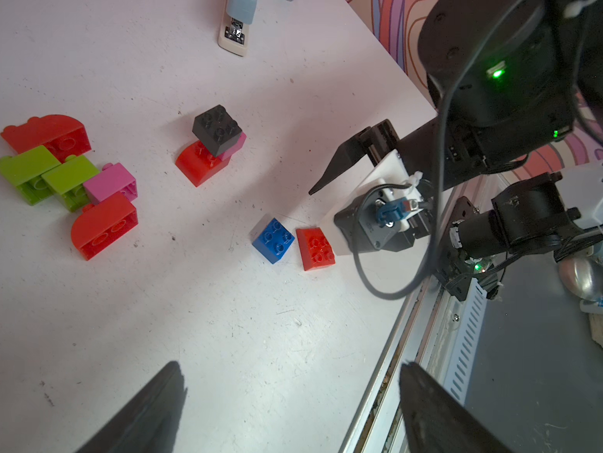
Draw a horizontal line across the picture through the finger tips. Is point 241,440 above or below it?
below
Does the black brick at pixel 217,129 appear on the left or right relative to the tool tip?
left
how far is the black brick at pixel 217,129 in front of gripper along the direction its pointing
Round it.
19 centimeters
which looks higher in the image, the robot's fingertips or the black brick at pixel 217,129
the black brick at pixel 217,129
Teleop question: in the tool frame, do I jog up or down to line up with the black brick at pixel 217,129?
up
